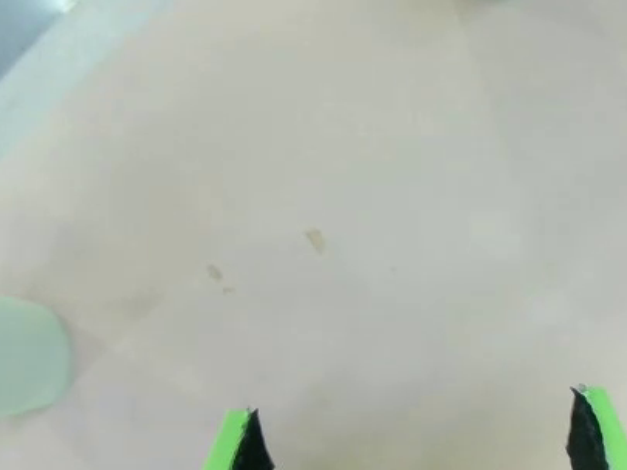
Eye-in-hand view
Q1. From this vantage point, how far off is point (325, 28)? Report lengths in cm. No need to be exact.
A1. Its depth is about 31 cm.

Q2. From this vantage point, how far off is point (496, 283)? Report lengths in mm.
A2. 264 mm, roughly.

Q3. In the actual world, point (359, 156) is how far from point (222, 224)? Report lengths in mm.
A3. 83 mm or so.

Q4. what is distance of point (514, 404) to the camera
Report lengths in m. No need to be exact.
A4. Depth: 0.25 m.

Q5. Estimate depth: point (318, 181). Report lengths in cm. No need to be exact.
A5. It's 30 cm away.

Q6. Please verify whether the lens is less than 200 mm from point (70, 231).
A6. Nope.

